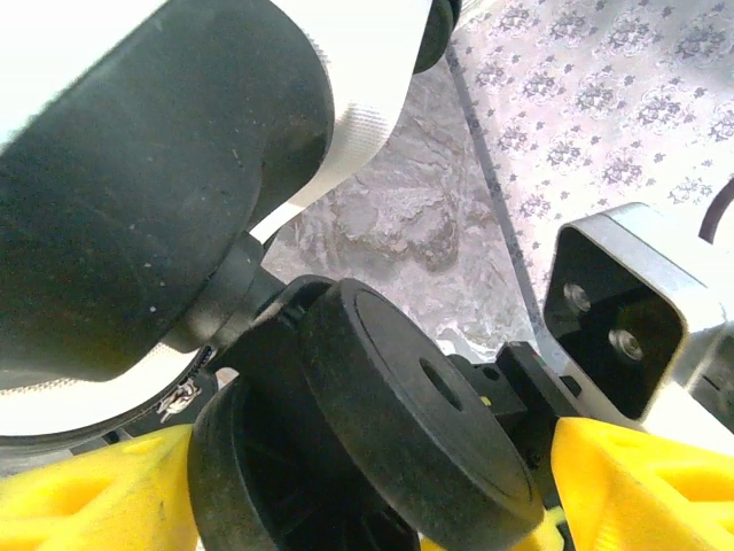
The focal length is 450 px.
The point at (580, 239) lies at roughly 11.2 cm from the camera.
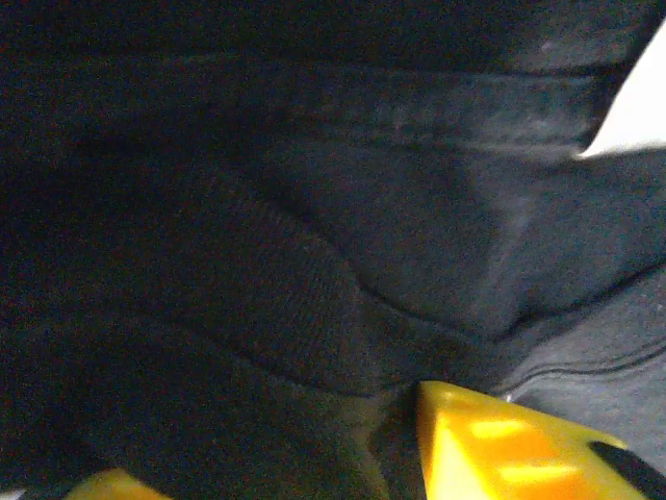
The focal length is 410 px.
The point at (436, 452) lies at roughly 7.4 cm from the camera.
